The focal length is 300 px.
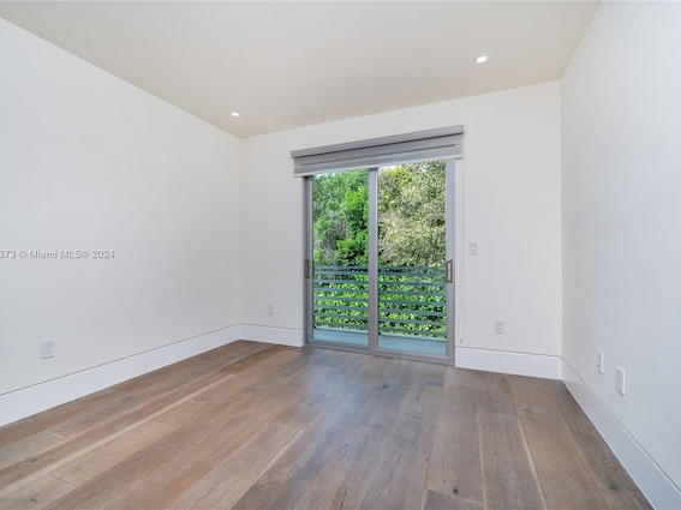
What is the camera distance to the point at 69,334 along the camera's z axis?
2171 millimetres

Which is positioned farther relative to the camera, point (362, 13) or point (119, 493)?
point (362, 13)

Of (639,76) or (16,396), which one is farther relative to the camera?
(16,396)

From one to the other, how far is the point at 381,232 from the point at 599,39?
6.78 feet

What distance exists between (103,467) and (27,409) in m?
0.98

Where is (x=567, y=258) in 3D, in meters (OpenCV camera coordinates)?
(1.79, 0.03, 2.32)

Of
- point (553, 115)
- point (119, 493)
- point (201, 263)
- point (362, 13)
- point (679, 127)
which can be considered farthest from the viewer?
point (201, 263)

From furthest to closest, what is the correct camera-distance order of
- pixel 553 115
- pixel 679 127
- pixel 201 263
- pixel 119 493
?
pixel 201 263, pixel 553 115, pixel 119 493, pixel 679 127

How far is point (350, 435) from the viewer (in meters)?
1.72

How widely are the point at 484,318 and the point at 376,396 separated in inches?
49.3

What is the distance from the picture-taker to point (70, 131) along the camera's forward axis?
218cm

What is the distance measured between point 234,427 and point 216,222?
7.60 feet

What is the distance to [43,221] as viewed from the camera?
205 cm

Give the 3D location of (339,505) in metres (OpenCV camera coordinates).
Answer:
(0.00, 1.02, 1.22)

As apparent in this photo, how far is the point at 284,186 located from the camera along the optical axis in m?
3.54

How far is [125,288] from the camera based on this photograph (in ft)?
8.33

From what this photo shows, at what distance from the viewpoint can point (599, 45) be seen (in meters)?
1.73

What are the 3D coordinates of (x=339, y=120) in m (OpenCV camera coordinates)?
(-0.01, -1.47, 3.26)

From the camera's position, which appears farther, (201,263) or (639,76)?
(201,263)

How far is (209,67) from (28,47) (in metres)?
1.08

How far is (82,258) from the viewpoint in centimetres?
226

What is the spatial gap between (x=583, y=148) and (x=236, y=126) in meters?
3.25

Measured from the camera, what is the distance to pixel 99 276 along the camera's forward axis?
92.8 inches
